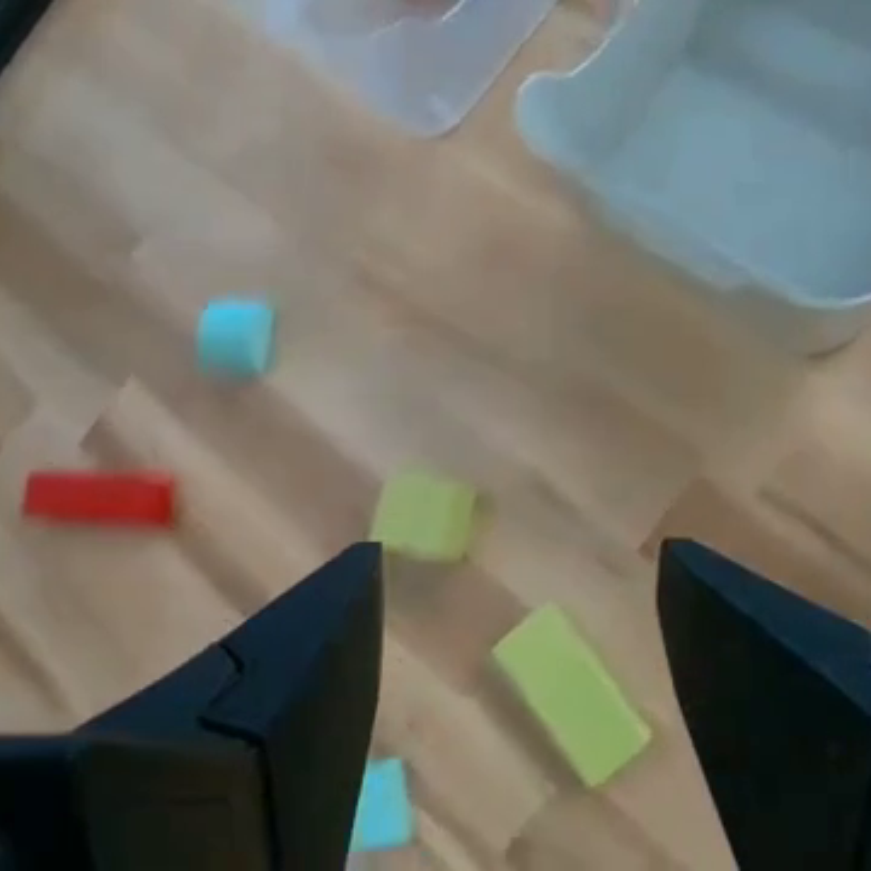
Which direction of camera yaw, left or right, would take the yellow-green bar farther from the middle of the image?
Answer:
Left.
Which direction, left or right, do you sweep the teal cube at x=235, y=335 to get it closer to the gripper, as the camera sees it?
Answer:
Right.
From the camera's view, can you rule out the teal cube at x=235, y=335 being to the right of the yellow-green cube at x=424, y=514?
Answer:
Yes.
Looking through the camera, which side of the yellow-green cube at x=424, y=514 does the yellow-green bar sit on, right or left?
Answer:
Right.
